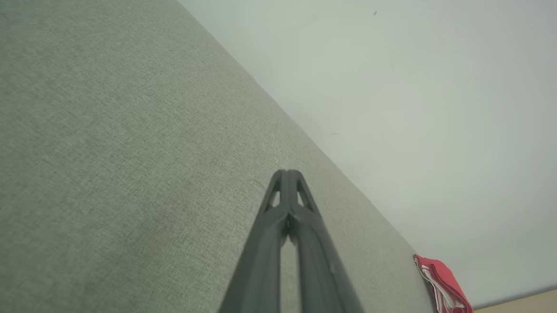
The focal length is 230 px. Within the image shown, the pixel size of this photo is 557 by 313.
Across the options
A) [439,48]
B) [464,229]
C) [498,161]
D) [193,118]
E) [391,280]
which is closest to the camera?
[193,118]

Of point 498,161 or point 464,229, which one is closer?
point 498,161

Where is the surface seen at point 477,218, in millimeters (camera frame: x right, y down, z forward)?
(693, 218, 792)

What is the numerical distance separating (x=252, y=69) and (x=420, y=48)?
40.0cm

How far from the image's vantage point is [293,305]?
204 mm

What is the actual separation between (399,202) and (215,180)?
0.755 m

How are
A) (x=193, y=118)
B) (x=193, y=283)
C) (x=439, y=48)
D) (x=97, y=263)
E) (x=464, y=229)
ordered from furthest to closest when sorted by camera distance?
(x=464, y=229) > (x=439, y=48) > (x=193, y=118) > (x=193, y=283) > (x=97, y=263)

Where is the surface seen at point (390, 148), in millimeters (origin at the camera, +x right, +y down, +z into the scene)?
(327, -24, 676)

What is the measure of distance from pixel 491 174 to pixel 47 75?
977 mm

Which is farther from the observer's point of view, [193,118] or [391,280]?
[391,280]

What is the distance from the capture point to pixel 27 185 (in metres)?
0.118

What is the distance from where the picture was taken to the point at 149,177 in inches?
6.65

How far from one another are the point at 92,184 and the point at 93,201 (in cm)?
1.1

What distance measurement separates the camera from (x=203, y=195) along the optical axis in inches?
7.59

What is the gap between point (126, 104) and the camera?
187mm

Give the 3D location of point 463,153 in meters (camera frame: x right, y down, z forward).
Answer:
(0.535, -0.009, 0.658)

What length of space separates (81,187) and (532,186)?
3.533 ft

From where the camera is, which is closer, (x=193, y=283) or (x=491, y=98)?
(x=193, y=283)

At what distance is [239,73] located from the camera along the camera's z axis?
1.270 feet

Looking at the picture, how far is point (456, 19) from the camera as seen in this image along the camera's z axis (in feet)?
1.577

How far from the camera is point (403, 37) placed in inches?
20.22

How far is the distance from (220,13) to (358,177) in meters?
0.600

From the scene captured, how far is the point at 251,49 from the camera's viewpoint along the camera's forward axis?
0.562 metres
